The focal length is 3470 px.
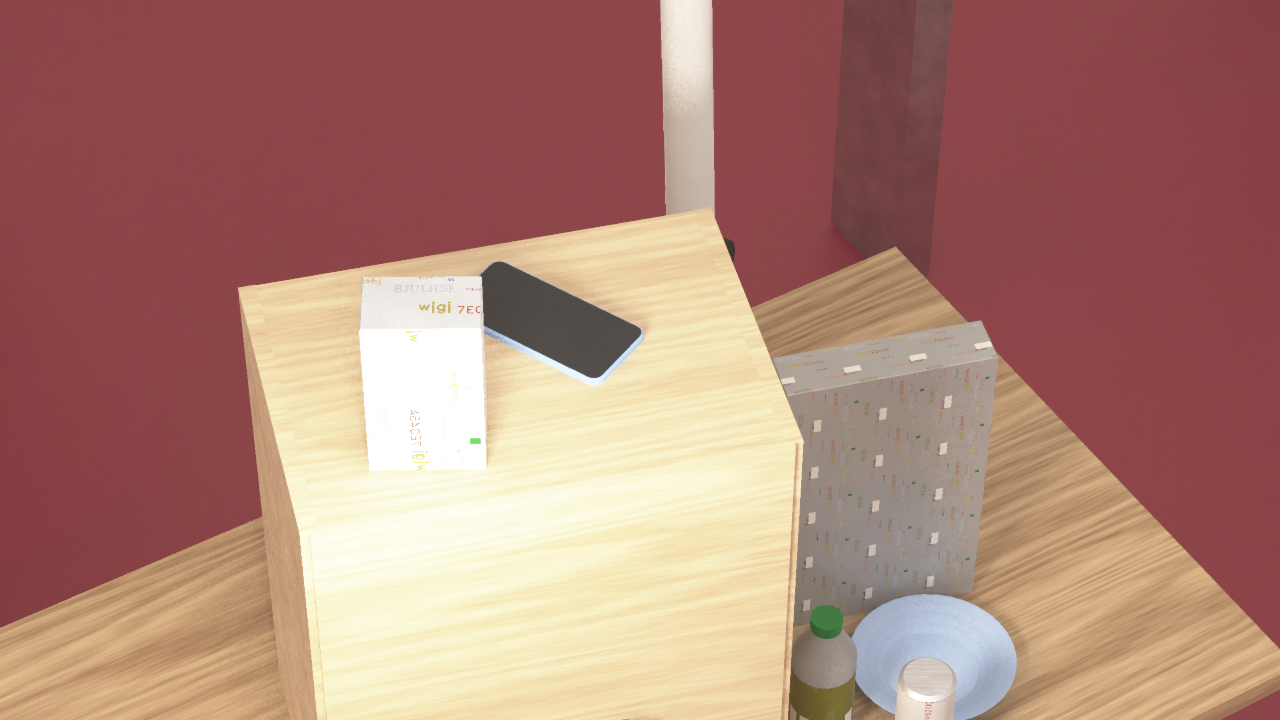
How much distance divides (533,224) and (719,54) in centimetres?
47.4

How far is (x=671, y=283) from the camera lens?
9.755 ft

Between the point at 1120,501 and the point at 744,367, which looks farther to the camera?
the point at 1120,501

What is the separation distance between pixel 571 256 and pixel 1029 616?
0.68 metres

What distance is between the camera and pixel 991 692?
10.814 ft

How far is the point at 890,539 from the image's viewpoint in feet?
10.88

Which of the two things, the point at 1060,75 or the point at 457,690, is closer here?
the point at 457,690

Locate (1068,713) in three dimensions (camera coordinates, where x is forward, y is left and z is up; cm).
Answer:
(329.8, -40.7, -33.6)

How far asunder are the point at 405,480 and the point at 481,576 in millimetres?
110

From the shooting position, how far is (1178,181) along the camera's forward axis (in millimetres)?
5137

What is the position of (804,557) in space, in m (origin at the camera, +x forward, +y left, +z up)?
(3.301, -0.156, -0.188)

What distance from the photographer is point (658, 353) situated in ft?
9.56

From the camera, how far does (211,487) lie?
4694 mm

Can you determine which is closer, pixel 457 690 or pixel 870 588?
pixel 457 690

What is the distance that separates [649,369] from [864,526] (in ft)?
1.53

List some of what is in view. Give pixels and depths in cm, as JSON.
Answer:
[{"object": "plate", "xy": [940, 638], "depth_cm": 335.7}]

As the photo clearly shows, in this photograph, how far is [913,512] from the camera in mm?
3296

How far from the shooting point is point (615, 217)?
5.08 m
